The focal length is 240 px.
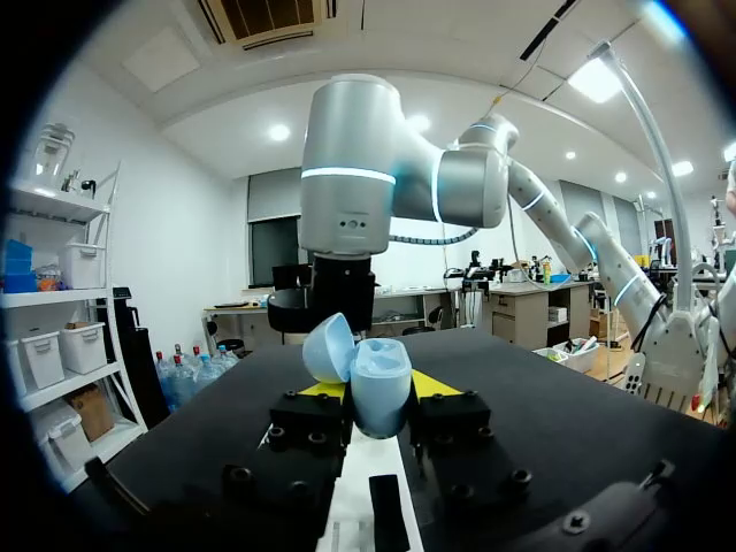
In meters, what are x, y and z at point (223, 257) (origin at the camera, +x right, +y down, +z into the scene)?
(-1.981, -0.304, 2.621)

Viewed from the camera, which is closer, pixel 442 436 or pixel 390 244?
pixel 442 436

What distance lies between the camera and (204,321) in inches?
82.35

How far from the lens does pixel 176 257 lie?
172.3cm

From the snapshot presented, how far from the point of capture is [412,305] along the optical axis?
275.2cm

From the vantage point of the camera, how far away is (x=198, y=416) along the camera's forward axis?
0.243 metres

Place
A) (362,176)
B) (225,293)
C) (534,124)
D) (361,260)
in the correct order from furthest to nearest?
(225,293) > (534,124) > (361,260) > (362,176)

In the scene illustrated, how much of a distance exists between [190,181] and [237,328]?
72.95 inches

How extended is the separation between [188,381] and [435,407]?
5.911 ft

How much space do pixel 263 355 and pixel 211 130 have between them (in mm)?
2314

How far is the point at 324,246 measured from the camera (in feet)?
0.700

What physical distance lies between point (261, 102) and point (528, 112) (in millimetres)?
2461

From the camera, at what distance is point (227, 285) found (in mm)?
2663

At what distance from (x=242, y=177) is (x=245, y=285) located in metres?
1.545

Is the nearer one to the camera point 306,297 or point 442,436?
point 442,436

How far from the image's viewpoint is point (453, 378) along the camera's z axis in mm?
379

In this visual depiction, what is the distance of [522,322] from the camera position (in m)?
1.599

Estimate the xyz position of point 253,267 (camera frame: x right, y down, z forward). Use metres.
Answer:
(-1.690, -0.182, 2.948)

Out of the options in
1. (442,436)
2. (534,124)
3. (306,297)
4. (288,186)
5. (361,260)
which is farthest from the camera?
(288,186)

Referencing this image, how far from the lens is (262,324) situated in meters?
2.655

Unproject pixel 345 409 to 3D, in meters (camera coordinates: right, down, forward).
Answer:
(-0.013, 0.051, 0.086)

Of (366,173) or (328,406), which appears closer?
(328,406)

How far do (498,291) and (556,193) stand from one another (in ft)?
8.619
